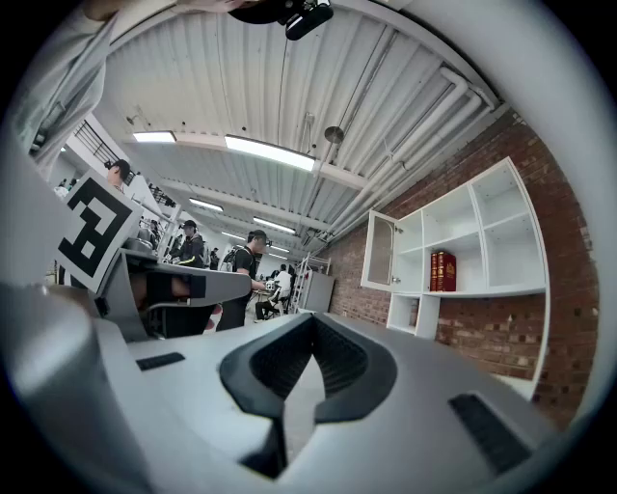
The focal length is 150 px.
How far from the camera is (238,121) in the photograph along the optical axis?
151.3cm

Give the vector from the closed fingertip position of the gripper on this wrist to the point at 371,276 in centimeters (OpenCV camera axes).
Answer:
(45.6, 19.4, 92.7)

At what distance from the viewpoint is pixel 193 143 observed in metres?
1.67

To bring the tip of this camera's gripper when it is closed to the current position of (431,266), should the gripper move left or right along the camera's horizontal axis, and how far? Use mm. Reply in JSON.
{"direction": "right", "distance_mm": 824}

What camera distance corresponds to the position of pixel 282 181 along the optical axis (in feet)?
8.82

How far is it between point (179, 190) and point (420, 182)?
232.71 inches

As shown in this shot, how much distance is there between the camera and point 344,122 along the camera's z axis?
4.407 feet

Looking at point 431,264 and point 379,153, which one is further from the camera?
point 379,153

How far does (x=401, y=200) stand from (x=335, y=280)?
221.7cm

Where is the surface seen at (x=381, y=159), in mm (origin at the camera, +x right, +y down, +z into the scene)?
(919, -1110, 1664)

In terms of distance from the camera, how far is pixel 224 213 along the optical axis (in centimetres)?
448.1

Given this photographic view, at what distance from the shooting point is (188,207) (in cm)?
447.0

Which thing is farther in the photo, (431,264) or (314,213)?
(314,213)

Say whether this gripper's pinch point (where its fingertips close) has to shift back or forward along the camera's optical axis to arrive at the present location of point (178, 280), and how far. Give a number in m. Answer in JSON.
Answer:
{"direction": "back", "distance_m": 0.019}

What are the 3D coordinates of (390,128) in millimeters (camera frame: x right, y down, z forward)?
(875, -1271, 1244)

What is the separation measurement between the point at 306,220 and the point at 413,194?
109.40 inches

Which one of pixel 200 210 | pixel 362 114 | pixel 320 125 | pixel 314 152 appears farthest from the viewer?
pixel 200 210

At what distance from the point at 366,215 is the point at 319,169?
1162 mm

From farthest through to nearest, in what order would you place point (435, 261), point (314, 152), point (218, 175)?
1. point (218, 175)
2. point (314, 152)
3. point (435, 261)

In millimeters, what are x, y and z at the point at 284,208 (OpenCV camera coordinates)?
(-709, -915, 3741)

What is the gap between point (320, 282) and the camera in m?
3.07

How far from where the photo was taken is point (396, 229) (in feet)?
3.88

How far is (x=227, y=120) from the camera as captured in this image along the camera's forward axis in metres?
1.49

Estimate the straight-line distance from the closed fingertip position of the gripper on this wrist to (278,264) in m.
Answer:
4.68

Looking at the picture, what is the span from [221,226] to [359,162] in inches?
197.93

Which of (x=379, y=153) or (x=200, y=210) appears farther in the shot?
(x=200, y=210)

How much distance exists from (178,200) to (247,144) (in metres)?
5.03
